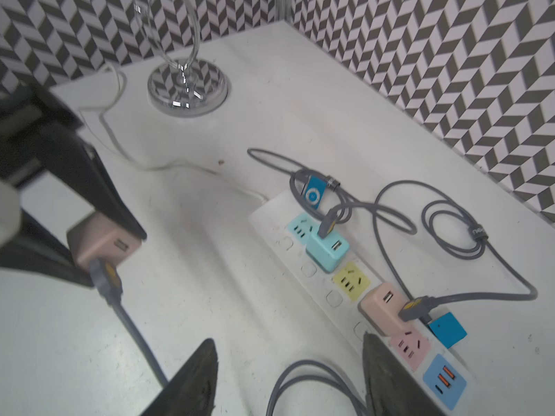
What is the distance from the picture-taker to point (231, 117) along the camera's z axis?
0.450 meters

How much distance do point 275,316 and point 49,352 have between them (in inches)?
9.61

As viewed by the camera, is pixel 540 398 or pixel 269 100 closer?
pixel 540 398

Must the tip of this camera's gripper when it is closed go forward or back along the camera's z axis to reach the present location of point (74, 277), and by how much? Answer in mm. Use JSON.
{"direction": "forward", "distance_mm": 53}

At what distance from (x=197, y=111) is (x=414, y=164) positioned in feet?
1.359

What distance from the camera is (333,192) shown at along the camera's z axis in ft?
1.259

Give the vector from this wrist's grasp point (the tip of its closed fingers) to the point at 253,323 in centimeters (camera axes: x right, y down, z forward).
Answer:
(-3.2, 7.4, 17.8)

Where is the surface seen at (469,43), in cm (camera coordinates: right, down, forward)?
(30.0, -24.2, 38.0)

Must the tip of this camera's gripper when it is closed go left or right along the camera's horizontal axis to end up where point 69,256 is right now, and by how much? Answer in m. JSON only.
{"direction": "left", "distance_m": 0.139}

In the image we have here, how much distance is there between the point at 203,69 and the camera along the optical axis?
19.24 inches

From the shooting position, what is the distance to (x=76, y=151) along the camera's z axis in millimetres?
143

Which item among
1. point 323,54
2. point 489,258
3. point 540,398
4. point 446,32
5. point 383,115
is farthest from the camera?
point 323,54

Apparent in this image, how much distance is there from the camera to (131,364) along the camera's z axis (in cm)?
23.8

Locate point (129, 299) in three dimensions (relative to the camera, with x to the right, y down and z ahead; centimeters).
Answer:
(-17.6, 10.2, 26.9)

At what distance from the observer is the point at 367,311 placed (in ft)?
0.836

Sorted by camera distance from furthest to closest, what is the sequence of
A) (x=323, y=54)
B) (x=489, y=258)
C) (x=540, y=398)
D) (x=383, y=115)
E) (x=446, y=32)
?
(x=323, y=54) → (x=383, y=115) → (x=446, y=32) → (x=489, y=258) → (x=540, y=398)

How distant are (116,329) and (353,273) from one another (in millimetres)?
286

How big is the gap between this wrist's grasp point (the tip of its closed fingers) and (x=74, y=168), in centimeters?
16.2

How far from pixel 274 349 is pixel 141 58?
0.606 m

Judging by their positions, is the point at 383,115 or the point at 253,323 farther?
the point at 383,115

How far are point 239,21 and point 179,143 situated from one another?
1.298ft

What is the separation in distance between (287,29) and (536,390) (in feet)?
2.671

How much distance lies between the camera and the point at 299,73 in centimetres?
55.5

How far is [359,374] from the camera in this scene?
25.5cm

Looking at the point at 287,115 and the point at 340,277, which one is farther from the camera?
the point at 287,115

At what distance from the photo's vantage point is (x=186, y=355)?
0.811 feet

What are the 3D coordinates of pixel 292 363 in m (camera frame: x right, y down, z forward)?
(0.017, 0.163, 0.255)
